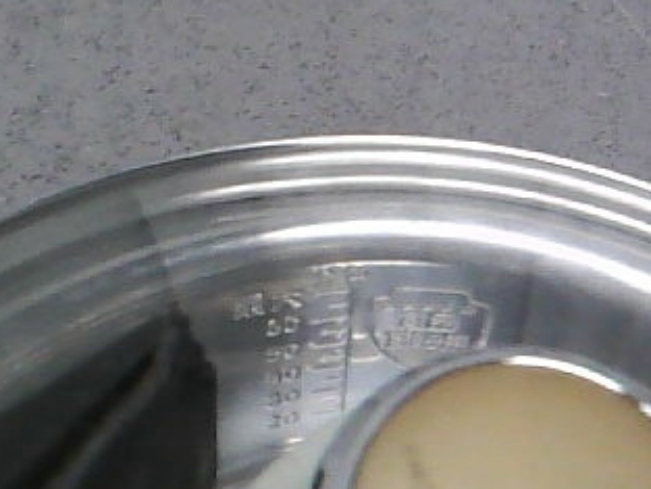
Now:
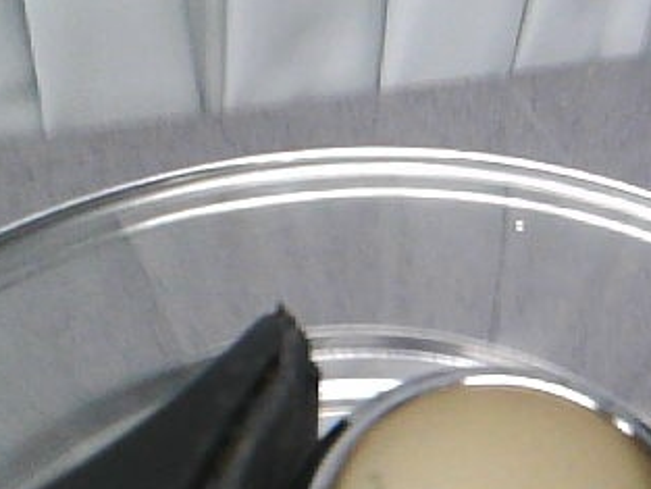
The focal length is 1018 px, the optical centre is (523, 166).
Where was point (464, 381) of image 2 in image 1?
moved
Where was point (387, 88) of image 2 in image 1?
out of view
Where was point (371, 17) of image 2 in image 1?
out of view
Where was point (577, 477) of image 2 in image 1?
moved
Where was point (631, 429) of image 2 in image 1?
on the gripper
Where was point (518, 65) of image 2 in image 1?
out of view
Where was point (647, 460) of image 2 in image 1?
on the gripper
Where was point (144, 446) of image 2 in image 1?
on the gripper
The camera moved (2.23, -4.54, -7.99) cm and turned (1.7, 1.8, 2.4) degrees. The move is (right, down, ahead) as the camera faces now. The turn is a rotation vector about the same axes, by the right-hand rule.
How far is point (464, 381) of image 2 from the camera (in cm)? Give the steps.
Same point in image 1: it moved, so can't triangulate
Estimated depth ≈ 10.8 cm
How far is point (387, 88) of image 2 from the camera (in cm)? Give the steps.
Same point in image 1: out of view, so can't triangulate
Estimated depth ≈ 63.9 cm
